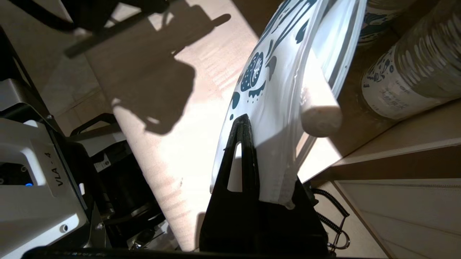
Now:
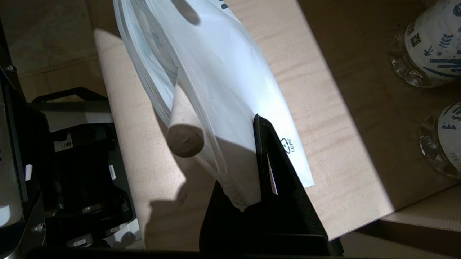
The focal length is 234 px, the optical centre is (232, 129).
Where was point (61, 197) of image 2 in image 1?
[110, 203]
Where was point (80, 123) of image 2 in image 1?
[111, 143]
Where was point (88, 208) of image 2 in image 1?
[136, 211]
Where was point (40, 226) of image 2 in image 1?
[100, 224]
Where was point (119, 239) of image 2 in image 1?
[165, 230]
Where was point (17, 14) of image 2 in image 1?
[39, 64]
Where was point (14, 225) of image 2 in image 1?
[83, 226]
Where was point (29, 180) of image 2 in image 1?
[84, 194]
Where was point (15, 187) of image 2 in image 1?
[77, 201]
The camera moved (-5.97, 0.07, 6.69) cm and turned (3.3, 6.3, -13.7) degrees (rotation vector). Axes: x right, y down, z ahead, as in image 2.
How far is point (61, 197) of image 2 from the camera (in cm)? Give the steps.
Same point in image 1: (110, 203)
Lens distortion: small
With the camera's turn undone = (110, 203) rotated by (-3.3, -6.3, 13.7) degrees = (55, 187)
Parallax in y = 187 - 197 = -10 px
Pixels from centre = 187 - 129 = 58 px
Depth = (focal length * move down - pixels from centre * move ahead) / parallax = (234 * 0.07 - 58 * 6.69) / (-10) = (16.38 - 388.02) / (-10) = -371.64 / (-10) = 37.2 cm
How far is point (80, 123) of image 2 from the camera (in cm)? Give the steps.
Same point in image 1: (111, 143)
Lens distortion: small
With the camera's turn undone = (111, 143) rotated by (-3.3, -6.3, 13.7) degrees = (75, 124)
Parallax in x = 75 - 80 = -5 px, too small to triangulate
Estimated depth: about 63.5 cm
